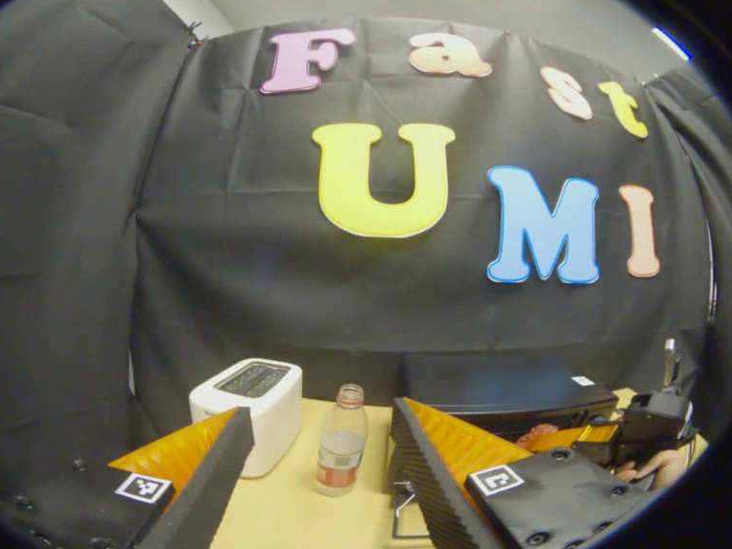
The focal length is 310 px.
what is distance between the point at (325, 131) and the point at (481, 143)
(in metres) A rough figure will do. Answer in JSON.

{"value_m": 0.42}

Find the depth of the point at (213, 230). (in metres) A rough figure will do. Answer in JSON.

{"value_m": 0.71}

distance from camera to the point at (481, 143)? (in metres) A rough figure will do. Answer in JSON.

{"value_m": 0.73}

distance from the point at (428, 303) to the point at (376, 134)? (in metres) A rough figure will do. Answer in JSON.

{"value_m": 0.50}

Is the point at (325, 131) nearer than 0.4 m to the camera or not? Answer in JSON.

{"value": false}

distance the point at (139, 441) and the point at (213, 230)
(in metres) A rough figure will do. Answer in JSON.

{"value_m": 0.78}

